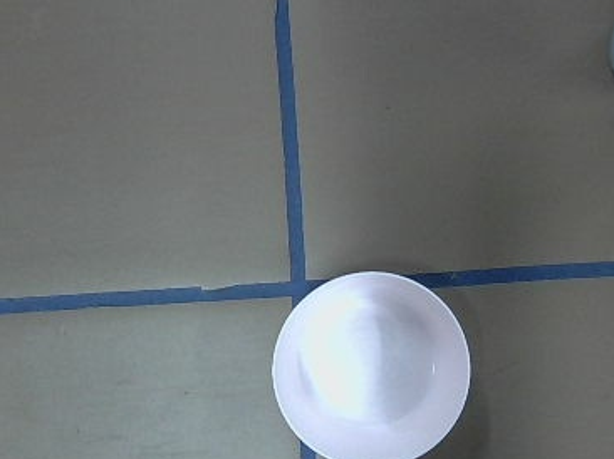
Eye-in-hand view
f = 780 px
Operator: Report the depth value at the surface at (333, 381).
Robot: 0.503 m
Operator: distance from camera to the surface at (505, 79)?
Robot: 0.506 m
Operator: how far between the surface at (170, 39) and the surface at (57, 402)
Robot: 0.249 m
